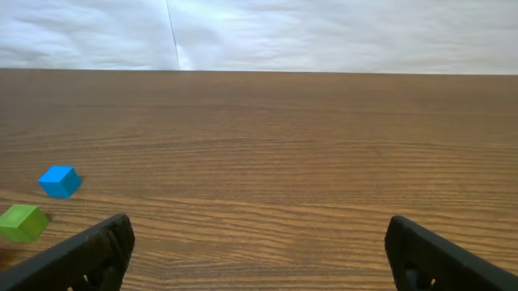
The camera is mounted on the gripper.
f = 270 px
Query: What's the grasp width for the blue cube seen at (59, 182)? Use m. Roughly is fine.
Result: 0.04 m
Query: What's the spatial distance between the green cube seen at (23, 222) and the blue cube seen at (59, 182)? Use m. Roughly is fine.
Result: 0.06 m
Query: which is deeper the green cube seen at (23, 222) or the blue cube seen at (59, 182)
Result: the blue cube
